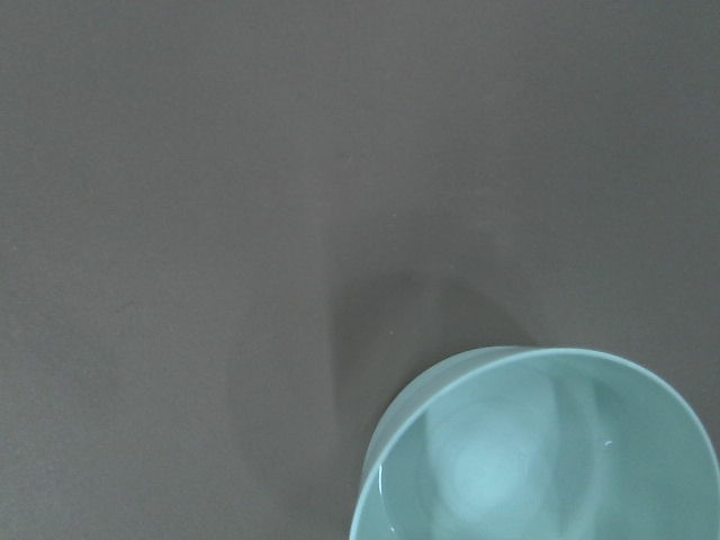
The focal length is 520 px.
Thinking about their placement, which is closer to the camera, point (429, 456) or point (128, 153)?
point (128, 153)

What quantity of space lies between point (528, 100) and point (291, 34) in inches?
3.45

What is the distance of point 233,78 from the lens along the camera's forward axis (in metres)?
0.17

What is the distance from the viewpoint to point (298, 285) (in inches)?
7.41

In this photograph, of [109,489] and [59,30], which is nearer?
[59,30]

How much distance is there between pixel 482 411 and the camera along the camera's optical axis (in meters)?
0.20

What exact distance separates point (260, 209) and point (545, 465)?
14.5cm

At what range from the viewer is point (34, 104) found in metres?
0.17

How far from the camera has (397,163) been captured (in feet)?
0.61

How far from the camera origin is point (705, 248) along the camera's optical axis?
21.0cm

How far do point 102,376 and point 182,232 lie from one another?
58 millimetres

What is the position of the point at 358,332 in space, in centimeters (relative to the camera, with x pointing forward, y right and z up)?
(19.4, -0.1, -2.2)

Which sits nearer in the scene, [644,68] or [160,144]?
[160,144]

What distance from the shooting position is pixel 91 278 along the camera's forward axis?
177mm

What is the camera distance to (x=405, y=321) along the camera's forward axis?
19.6 centimetres

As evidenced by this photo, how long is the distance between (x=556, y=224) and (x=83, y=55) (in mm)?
175

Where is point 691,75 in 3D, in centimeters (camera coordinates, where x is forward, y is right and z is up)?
(20.0, 12.7, 7.6)

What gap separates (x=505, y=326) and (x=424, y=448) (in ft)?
0.18

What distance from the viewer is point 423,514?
0.20 m

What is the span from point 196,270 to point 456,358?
100 mm

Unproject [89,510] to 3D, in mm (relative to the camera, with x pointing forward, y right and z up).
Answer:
(188, -98, -86)
